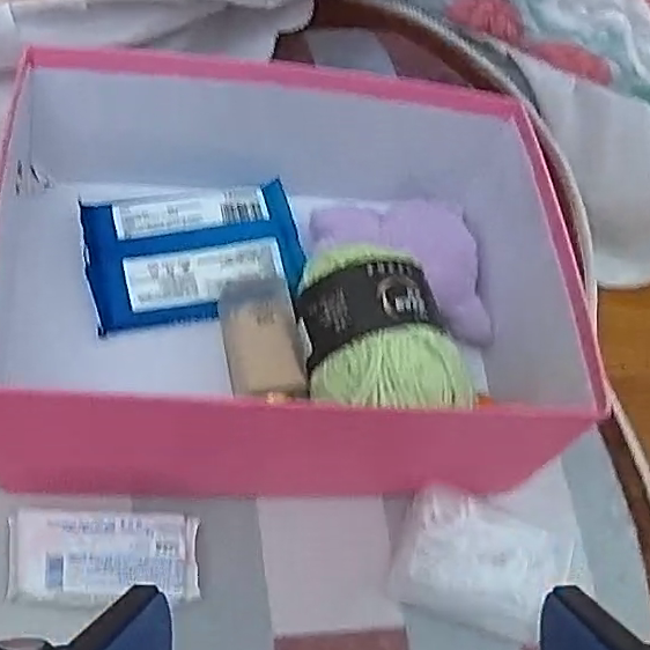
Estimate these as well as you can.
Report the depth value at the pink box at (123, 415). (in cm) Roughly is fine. 34 cm.
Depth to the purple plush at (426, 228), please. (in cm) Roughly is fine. 50 cm.
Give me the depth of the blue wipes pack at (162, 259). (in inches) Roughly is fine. 18 in.
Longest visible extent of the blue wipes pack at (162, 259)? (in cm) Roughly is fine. 12 cm.
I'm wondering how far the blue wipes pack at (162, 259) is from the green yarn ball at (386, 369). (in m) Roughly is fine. 0.15 m.
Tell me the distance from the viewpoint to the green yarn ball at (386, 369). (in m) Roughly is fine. 0.41 m.
